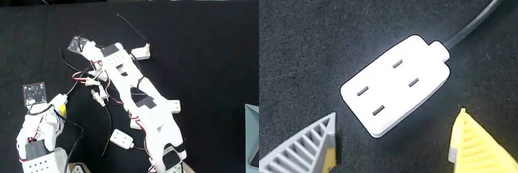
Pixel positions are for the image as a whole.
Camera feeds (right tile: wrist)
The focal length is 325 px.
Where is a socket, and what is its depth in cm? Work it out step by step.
Position in the image: (395, 84)
Endpoints: (356, 115), (444, 46)
Apparent size = √((444 - 356)² + (115 - 46)²) = 112 px
Real size ≈ 5.5 cm
Distance from the camera = focal length × real size / apparent size = 325 × 5.5 / 112 = 16.0 cm
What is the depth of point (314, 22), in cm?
18.8
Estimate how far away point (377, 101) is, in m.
0.154
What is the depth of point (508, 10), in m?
0.179
